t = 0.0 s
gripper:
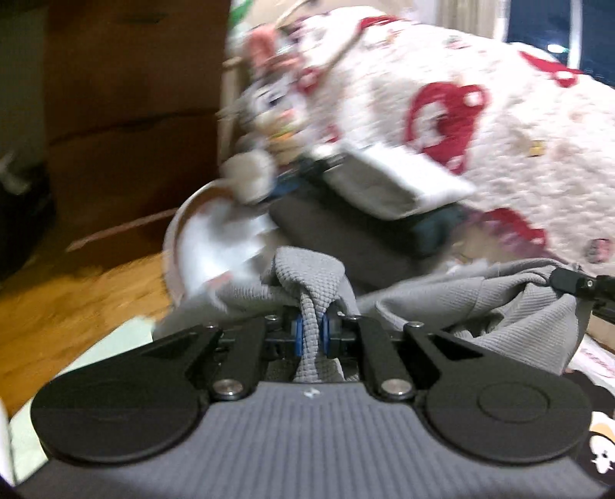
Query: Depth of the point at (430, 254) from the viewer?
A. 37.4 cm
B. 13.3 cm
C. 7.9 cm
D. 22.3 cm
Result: A
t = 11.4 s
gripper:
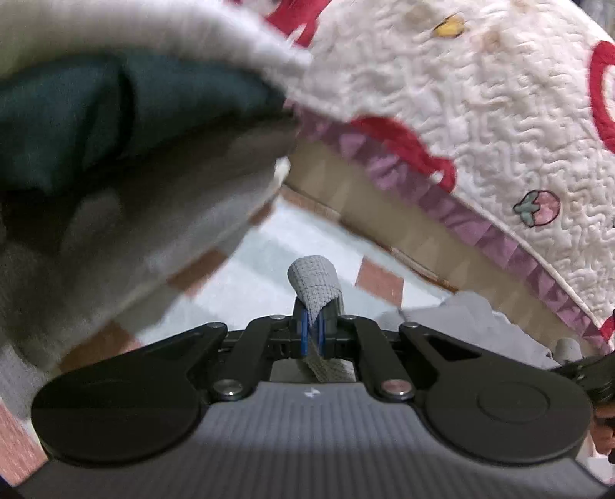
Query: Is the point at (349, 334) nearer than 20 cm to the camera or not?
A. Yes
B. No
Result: A
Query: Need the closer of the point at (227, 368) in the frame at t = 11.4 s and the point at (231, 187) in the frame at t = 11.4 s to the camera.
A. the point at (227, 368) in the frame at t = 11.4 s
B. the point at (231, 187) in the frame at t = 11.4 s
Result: A
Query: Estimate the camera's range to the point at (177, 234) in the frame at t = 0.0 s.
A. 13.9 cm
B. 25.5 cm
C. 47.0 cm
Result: C
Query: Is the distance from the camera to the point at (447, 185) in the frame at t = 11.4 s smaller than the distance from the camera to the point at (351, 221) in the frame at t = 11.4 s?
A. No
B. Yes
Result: B
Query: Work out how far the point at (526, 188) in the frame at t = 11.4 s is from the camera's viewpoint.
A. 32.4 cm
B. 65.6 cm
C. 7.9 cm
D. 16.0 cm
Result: A
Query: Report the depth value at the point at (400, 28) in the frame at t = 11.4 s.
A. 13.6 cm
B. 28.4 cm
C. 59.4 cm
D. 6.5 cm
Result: B
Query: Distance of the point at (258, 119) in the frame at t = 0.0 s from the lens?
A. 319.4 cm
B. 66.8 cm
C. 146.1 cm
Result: B
